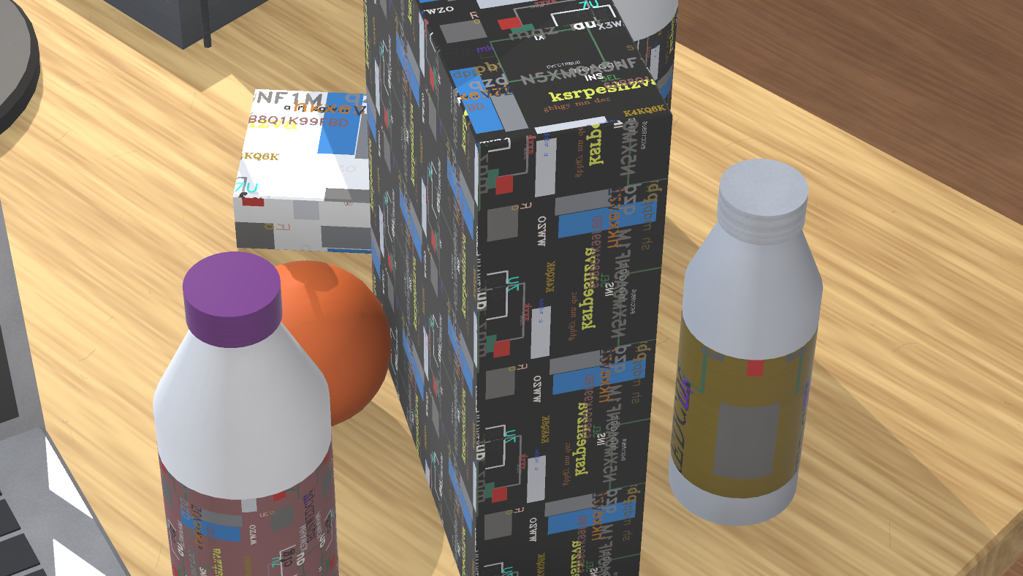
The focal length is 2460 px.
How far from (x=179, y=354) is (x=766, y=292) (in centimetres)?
20.1

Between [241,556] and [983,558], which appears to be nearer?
[241,556]

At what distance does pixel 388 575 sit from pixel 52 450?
136 mm

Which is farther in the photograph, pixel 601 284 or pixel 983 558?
pixel 983 558

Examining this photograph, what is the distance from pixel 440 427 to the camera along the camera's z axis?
871mm

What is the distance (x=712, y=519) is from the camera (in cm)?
90.6

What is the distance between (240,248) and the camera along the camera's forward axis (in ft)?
3.33

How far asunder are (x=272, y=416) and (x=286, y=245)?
25.4cm

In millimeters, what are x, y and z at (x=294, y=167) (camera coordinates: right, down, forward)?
(-89, -50, 1010)

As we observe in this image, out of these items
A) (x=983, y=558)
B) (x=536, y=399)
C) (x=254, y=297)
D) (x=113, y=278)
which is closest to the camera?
(x=254, y=297)

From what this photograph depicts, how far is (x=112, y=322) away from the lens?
38.65 inches

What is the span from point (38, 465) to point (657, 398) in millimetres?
237

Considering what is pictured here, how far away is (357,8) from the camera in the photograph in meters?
1.14

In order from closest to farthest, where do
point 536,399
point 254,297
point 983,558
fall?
point 254,297 < point 536,399 < point 983,558

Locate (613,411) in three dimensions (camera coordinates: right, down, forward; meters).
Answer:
(0.034, 0.041, 0.818)

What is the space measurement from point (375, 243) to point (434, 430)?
0.302 ft

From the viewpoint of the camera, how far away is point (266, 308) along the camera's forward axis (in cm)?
74.8

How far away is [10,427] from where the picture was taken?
3.003 ft

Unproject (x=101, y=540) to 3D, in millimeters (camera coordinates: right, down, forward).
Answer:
(-147, 90, 880)

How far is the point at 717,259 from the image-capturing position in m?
0.84

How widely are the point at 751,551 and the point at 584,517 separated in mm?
80

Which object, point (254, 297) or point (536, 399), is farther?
point (536, 399)

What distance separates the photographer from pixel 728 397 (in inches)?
33.96
